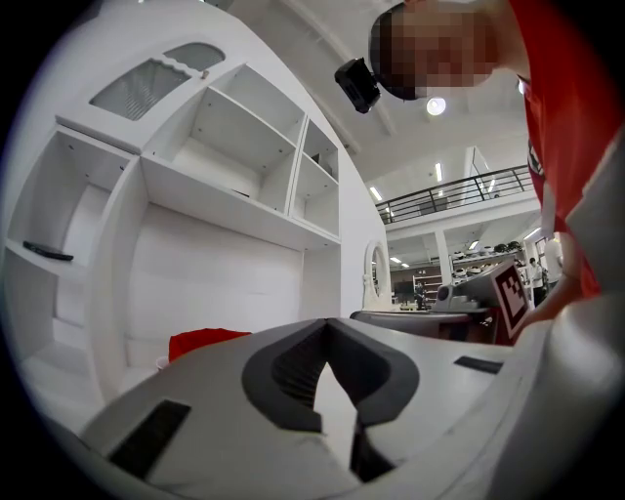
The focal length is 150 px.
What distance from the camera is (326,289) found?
61.6 centimetres

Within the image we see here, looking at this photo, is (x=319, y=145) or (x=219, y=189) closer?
(x=219, y=189)

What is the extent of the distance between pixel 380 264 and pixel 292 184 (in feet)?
4.576

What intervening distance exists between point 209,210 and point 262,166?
0.333 m

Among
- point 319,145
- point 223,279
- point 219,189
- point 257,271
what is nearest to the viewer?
point 219,189

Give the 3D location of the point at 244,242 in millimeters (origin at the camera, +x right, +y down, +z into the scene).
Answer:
(-281, -32, 534)

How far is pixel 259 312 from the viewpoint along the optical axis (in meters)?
0.543

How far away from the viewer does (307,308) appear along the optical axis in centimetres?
65.7

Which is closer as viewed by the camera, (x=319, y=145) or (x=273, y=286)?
(x=273, y=286)

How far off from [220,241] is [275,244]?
0.238 metres

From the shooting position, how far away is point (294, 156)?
1.550ft

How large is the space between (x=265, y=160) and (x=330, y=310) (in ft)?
2.254

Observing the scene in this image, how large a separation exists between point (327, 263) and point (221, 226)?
0.445 m

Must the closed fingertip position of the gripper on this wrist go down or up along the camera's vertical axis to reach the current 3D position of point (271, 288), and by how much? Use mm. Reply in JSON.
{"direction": "down", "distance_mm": 107}

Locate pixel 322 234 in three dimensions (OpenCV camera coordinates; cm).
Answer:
(2.0, -6.1, 55.3)

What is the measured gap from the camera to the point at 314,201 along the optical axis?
0.744 m

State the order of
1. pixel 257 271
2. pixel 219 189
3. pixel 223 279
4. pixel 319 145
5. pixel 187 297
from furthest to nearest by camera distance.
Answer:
pixel 319 145 > pixel 257 271 > pixel 223 279 > pixel 187 297 > pixel 219 189

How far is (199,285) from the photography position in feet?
1.300

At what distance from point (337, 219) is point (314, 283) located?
0.305m

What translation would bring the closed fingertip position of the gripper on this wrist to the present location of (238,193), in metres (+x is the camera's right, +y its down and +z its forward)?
(-0.199, -0.192, 0.210)

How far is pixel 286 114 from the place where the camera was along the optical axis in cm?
56.4

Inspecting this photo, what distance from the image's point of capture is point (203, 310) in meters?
0.393

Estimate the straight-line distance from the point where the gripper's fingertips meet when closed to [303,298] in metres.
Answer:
0.600

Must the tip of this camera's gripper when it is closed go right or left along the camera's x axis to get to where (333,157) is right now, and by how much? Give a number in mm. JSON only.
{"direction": "right", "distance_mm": 78}

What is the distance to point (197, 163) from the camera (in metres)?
0.404

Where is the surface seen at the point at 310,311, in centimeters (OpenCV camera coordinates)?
(-3.4, 27.4, 64.3)
